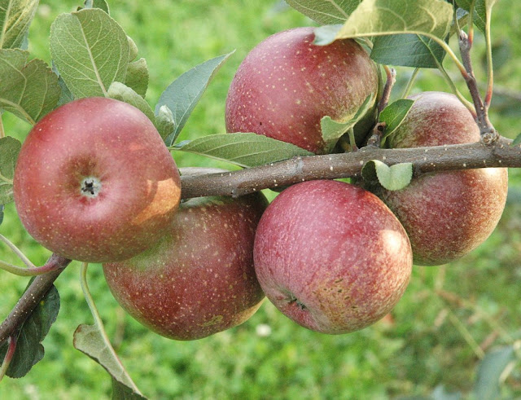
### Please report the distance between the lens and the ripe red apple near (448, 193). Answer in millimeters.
418

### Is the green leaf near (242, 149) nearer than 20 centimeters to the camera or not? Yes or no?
no

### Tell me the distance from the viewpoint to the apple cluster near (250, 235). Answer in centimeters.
43.3

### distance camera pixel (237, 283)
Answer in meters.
0.429

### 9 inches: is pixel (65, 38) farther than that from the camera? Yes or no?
yes

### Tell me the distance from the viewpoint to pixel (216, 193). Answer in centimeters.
42.1

